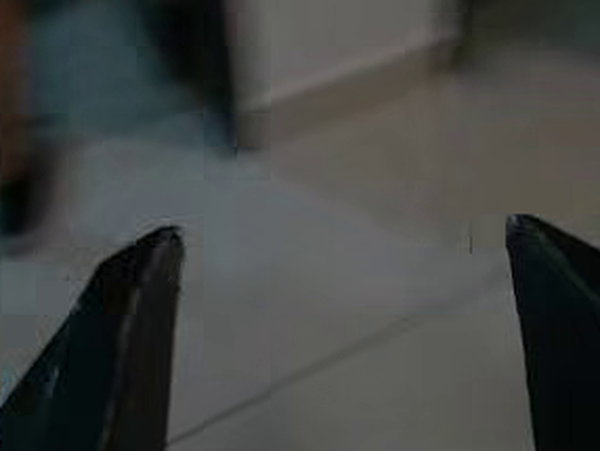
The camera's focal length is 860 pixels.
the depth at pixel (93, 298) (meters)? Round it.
It's roughly 0.09 m from the lens.
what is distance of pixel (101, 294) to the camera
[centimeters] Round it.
Around 9 cm.
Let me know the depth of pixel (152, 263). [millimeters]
About 96 mm.
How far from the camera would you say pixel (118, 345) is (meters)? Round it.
Around 0.08 m.
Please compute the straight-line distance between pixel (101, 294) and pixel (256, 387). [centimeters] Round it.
Around 90 cm.
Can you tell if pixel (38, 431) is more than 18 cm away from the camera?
No.
